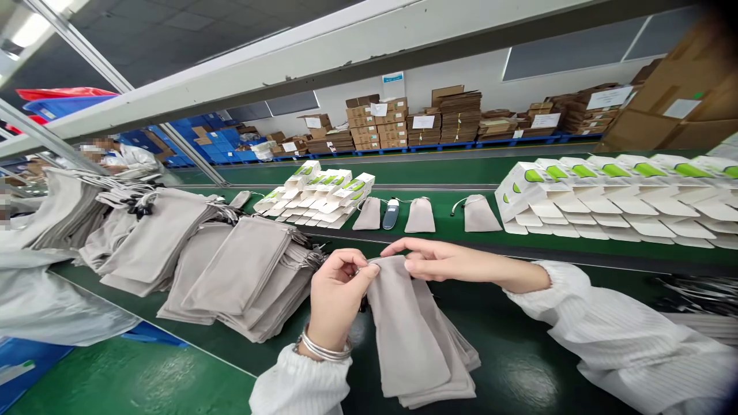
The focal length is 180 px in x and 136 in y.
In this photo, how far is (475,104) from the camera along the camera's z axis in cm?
244.6

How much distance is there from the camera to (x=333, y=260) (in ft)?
0.765

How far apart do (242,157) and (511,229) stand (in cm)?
584.3

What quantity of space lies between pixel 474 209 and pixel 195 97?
2.345 ft

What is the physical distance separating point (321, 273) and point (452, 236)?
37.1cm

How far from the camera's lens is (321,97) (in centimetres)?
431.9

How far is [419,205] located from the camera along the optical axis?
1.864 ft

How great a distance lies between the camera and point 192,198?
313 mm

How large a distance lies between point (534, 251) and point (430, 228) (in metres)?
0.219

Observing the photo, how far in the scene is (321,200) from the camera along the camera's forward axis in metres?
0.593

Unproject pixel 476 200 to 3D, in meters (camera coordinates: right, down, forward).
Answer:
(0.334, -0.033, 0.542)

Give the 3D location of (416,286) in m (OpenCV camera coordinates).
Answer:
(0.083, 0.164, 0.290)

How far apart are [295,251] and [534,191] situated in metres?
0.555

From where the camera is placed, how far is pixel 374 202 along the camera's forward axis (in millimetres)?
619

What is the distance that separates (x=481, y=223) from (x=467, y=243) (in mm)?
90

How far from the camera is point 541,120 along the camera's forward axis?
255.1cm

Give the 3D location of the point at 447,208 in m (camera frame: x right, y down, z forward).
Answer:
(0.264, -0.003, 0.583)

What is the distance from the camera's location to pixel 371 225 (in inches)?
21.05
